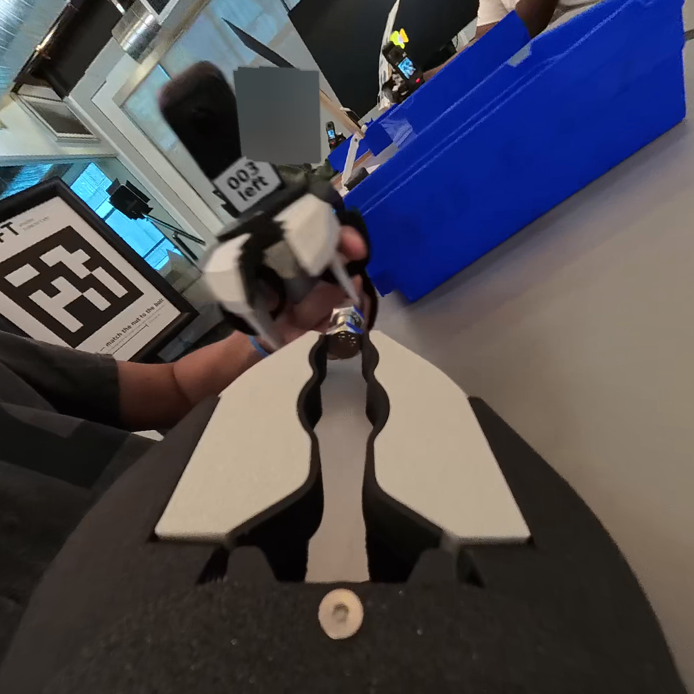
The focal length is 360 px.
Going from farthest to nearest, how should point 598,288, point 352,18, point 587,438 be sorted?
point 352,18 > point 598,288 > point 587,438

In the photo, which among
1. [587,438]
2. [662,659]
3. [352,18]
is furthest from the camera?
[352,18]

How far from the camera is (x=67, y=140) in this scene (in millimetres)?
3718

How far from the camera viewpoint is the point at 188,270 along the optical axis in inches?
180.40

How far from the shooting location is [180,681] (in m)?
0.041

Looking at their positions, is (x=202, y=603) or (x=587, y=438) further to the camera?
(x=587, y=438)

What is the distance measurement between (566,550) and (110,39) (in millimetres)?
5597

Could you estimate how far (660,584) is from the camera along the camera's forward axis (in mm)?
112

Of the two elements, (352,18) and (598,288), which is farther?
(352,18)

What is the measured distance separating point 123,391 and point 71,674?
1.385 feet

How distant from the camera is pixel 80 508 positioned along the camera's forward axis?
10.05 inches

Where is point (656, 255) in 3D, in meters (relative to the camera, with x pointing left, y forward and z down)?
(-0.183, 0.217, -0.053)

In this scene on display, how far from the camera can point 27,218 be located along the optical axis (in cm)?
57.4

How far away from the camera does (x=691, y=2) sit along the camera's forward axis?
1.671 feet

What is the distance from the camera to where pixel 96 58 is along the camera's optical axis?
12.977 feet

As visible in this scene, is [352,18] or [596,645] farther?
[352,18]

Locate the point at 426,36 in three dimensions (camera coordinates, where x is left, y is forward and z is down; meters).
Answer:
(-0.669, 3.190, -2.606)

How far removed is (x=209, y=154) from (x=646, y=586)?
0.303 m

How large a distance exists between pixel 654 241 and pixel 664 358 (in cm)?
10.1

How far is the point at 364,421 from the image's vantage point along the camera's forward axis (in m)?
0.276

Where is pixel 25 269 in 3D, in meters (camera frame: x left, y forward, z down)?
(0.490, 0.556, -0.116)

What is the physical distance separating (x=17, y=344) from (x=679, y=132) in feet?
2.017

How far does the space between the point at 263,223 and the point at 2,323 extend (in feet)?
1.746
